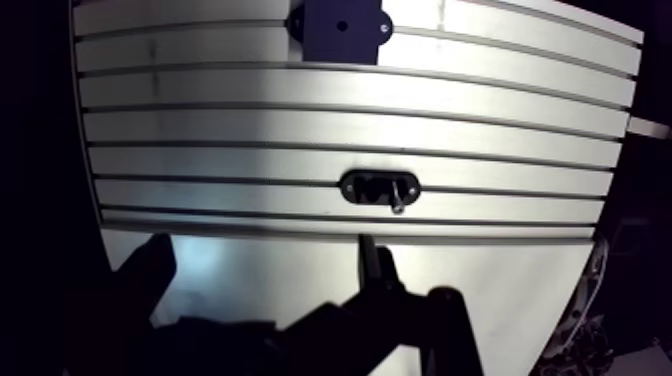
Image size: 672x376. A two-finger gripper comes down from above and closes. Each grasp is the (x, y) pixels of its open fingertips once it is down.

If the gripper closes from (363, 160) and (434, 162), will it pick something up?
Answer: No

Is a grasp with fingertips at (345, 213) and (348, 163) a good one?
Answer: No

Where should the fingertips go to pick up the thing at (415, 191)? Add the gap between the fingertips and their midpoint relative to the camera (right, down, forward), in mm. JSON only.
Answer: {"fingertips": [[383, 219], [387, 174]], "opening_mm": 62, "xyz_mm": [66, -1, 475]}

